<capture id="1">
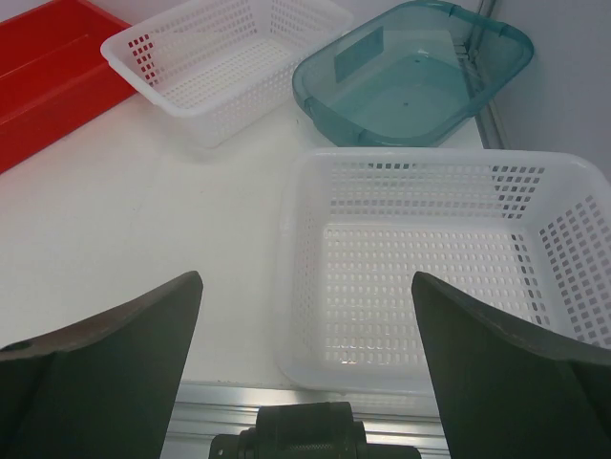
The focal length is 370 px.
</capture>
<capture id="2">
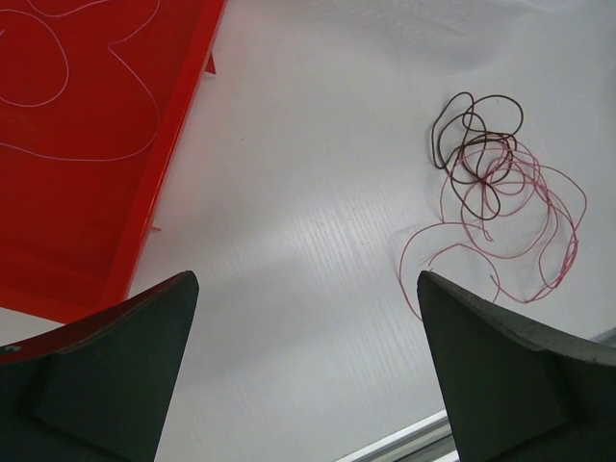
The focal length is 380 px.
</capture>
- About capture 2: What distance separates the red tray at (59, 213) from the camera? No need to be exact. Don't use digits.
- Thirty-one centimetres
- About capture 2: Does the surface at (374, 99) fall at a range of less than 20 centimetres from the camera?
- No
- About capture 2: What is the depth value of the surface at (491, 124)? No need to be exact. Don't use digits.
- Thirty-seven centimetres
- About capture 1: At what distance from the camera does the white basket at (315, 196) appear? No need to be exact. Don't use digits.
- Forty-six centimetres
